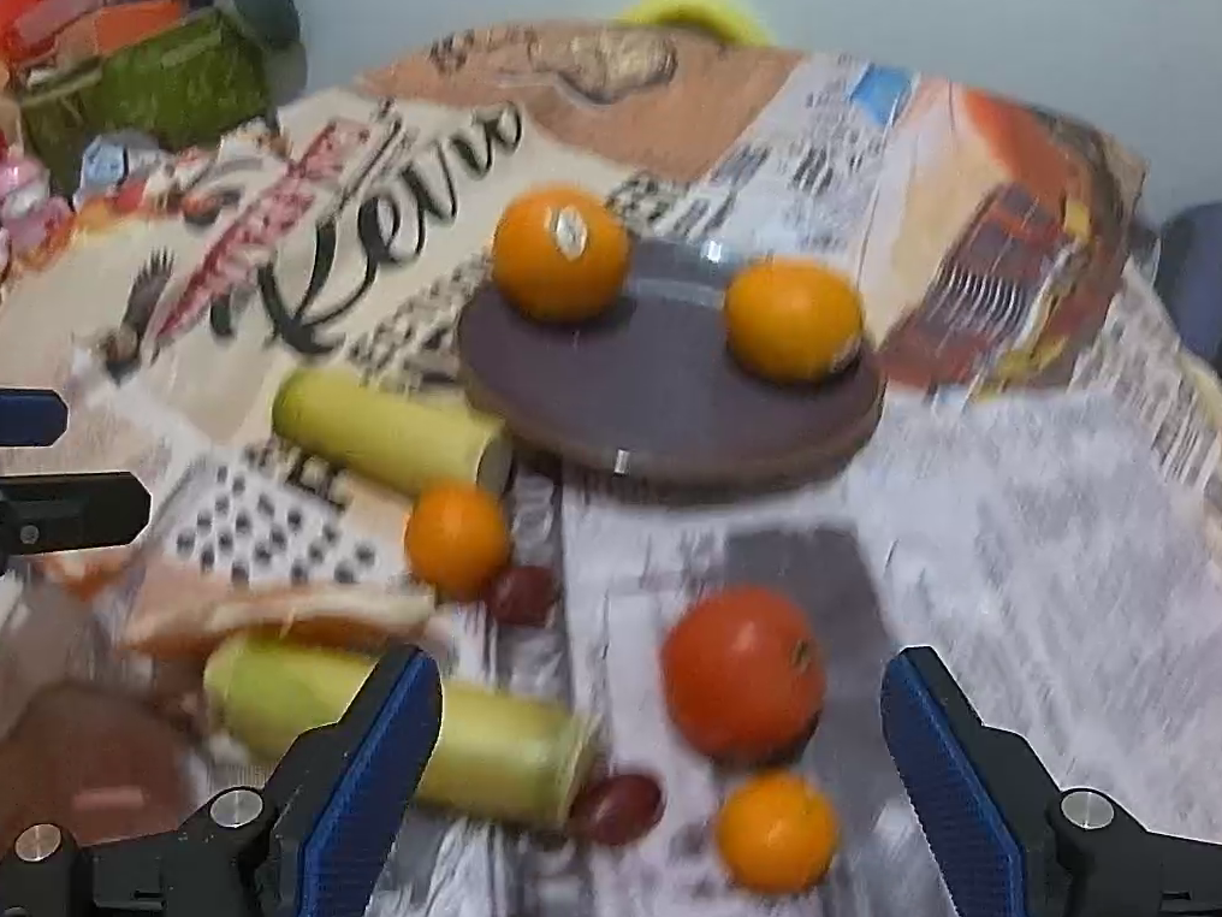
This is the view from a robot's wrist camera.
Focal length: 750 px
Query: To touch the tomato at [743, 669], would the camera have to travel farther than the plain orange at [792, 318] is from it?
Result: No.
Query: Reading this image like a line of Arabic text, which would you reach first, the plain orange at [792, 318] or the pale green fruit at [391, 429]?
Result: The plain orange.
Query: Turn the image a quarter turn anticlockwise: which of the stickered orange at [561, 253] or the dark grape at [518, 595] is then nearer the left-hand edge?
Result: The stickered orange.
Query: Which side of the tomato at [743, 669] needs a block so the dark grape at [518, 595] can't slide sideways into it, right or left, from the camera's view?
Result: Left.
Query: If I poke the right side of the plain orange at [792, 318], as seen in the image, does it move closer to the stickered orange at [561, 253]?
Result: Yes.
